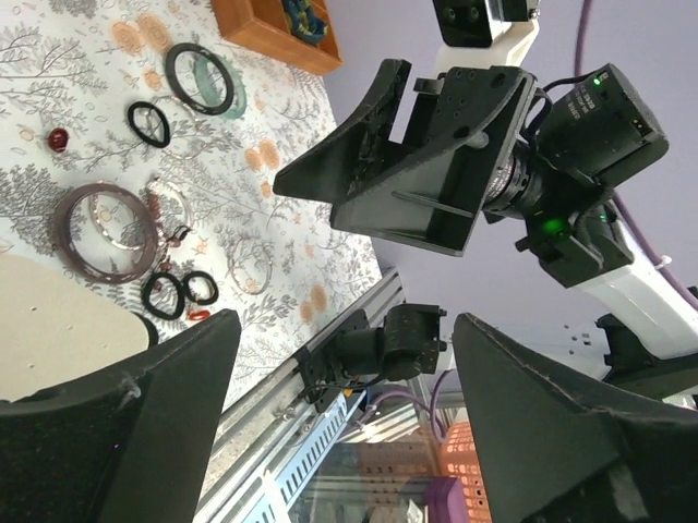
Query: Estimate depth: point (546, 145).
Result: ~29cm
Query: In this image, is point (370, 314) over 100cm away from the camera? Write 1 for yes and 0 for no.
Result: 0
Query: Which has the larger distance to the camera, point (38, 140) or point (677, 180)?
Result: point (677, 180)
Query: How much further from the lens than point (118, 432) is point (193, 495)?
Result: ~4cm
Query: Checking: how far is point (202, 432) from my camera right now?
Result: ~11cm
